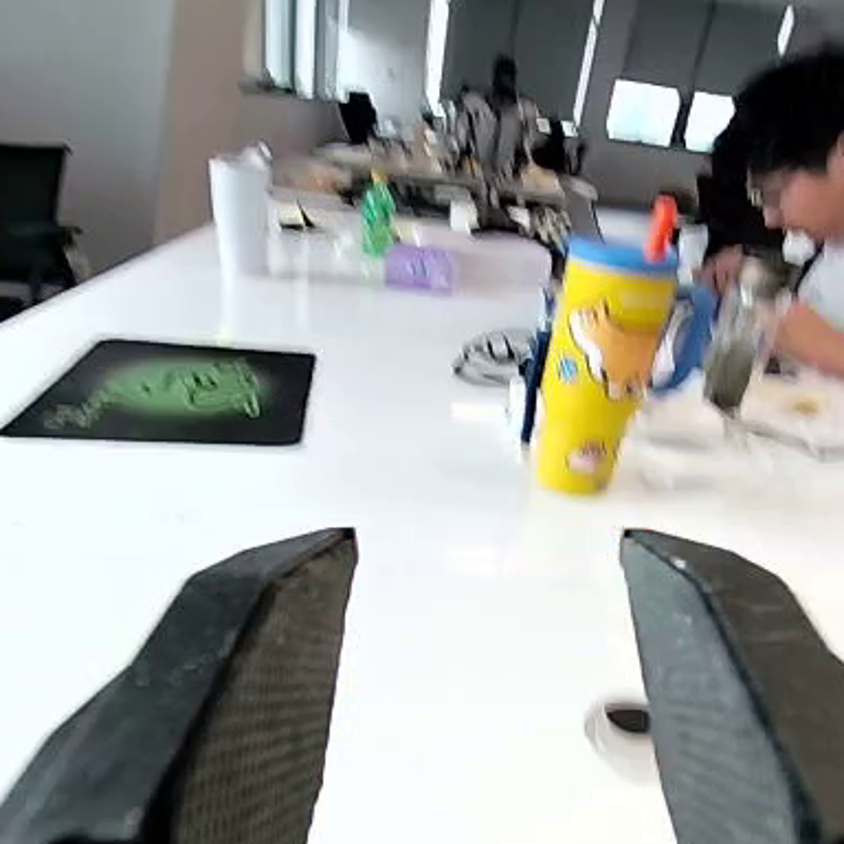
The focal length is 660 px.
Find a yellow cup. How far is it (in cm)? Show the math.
Position in the image: (625, 302)
Edges: (598, 491), (644, 258)
Size in pixels = sqrt((644 - 598)^2 + (491 - 258)^2) = 237 px
Physical size ≈ 19.1 cm
Depth = focal length * physical size / size in pixels = 660 * 19.1 / 237 = 53.2 cm
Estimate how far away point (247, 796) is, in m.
0.064
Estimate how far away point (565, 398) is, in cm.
53.6
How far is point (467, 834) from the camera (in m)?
0.297
